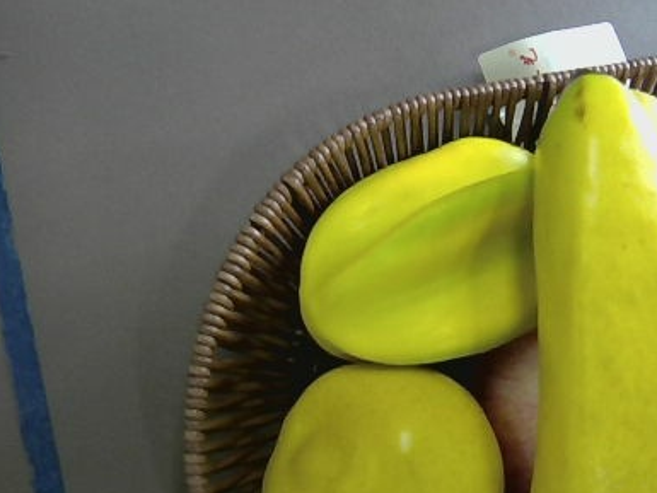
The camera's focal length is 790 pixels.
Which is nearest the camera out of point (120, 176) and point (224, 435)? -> Point (224, 435).
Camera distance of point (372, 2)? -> Around 0.321 m.
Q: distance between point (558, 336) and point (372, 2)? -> Around 0.172 m.
